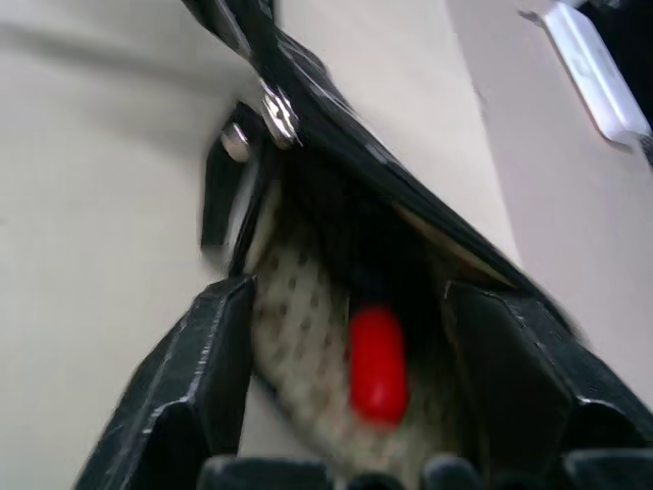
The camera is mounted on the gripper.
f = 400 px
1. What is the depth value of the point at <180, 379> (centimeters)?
6.1
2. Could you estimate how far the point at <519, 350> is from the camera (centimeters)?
6.7
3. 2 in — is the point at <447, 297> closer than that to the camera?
No
